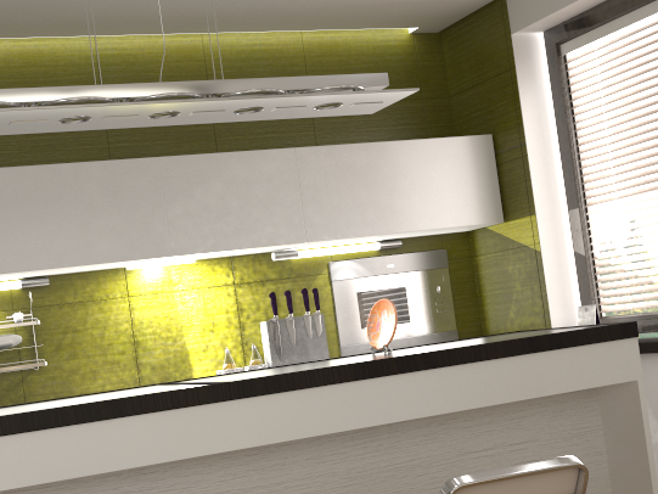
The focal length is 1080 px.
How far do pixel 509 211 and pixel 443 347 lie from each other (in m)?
1.77

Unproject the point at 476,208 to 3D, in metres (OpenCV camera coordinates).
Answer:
(0.70, -0.18, 5.27)

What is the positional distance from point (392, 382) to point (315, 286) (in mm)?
1972

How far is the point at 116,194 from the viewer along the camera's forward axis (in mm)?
4497

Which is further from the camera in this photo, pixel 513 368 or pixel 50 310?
pixel 50 310

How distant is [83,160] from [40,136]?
0.21m

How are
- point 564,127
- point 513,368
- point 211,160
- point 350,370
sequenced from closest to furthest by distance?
point 350,370 < point 513,368 < point 211,160 < point 564,127

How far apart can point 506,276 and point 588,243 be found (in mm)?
446

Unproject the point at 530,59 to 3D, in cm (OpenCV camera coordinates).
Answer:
(94, -87, 524)

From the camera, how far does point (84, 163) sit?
4454mm

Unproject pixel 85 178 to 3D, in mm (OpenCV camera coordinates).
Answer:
(-1012, -288, 4447)

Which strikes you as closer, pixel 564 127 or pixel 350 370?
pixel 350 370

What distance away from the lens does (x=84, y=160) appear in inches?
189

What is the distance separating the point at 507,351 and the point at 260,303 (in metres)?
1.85

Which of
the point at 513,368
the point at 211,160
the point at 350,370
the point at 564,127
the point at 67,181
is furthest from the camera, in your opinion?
the point at 564,127

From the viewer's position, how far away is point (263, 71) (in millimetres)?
5239

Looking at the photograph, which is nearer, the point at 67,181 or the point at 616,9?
the point at 67,181

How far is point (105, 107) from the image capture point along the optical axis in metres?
3.19

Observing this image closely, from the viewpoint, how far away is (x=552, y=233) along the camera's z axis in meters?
5.17

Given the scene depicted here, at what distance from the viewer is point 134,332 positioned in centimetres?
480

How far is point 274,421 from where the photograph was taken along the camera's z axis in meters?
3.10

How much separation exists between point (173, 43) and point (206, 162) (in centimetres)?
71

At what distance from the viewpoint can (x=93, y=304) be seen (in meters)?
4.73
